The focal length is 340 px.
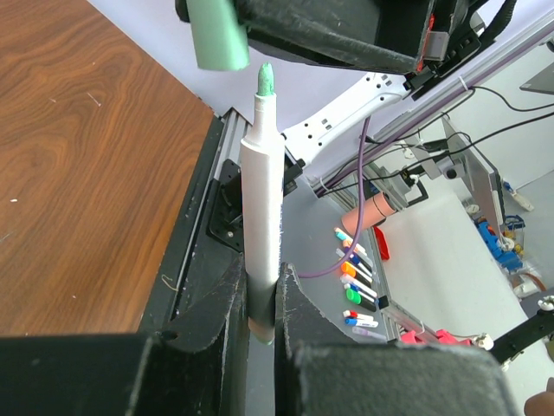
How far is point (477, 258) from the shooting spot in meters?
2.43

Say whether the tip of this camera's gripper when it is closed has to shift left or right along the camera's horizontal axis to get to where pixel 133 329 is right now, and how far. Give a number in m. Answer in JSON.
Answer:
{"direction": "left", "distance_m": 0.146}

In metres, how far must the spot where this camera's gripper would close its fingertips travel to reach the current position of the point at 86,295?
0.27

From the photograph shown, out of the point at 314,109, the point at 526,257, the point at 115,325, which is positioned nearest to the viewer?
the point at 115,325

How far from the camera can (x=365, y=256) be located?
2.914 feet

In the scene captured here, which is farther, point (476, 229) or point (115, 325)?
point (476, 229)

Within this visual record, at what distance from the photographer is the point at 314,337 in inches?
2.95

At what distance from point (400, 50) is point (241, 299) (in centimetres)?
10.4

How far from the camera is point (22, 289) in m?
0.29

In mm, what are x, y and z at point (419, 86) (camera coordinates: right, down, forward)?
(191, -173, 467)

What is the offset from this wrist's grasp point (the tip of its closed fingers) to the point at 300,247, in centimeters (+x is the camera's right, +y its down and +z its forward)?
(4.5, 5.0, 54.1)

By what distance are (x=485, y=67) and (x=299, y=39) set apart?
767 millimetres

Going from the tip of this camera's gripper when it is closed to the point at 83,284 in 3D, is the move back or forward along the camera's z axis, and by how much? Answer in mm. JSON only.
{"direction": "forward", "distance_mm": 185}

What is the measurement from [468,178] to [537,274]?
6.632 feet

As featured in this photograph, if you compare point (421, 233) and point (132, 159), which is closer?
point (132, 159)

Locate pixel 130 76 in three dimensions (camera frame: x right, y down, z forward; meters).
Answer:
(-0.260, -0.229, 0.572)

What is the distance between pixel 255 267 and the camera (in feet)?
0.38

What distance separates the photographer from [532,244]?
244.4 cm

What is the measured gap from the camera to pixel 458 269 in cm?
248.0

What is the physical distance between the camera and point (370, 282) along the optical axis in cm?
83.5

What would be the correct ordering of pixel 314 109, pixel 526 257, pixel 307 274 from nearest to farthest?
pixel 307 274
pixel 314 109
pixel 526 257

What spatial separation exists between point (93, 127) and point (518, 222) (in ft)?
9.66

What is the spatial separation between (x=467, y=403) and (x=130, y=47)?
73.3 centimetres

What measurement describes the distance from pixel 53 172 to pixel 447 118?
0.98 meters

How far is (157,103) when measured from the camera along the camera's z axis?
23.23 inches

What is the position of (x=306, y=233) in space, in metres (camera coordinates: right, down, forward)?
(0.053, 0.050, 0.740)
